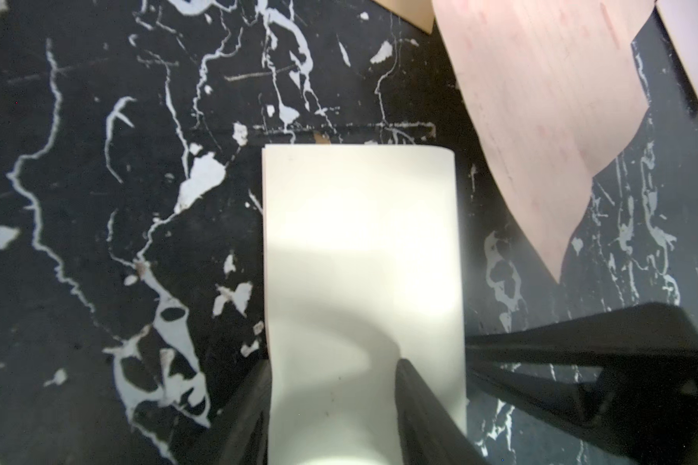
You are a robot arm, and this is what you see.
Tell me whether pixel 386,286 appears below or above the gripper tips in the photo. above
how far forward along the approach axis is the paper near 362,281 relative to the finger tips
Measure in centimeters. approximately 1.9 centimeters
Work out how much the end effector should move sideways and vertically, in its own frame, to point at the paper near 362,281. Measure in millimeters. 10 millimeters to the right and 25 millimeters up
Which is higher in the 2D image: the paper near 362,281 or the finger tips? the paper near 362,281
